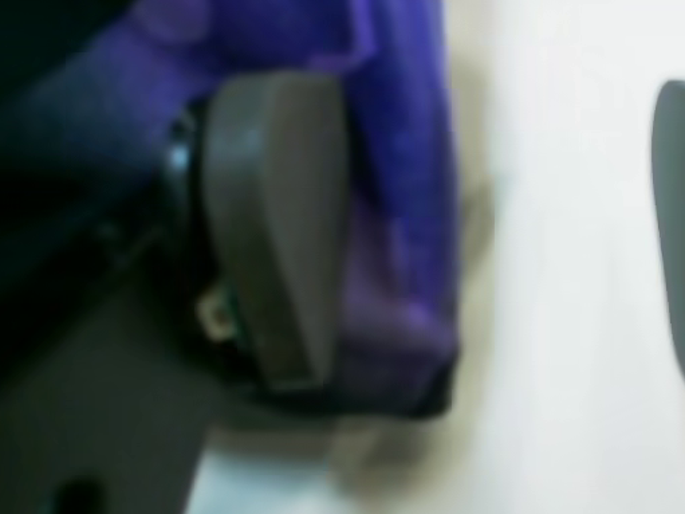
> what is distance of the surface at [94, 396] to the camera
7.7 cm
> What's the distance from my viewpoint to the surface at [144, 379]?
8.4 cm
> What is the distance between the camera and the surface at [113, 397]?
8.0 cm
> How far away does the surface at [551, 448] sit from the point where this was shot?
16.1 cm
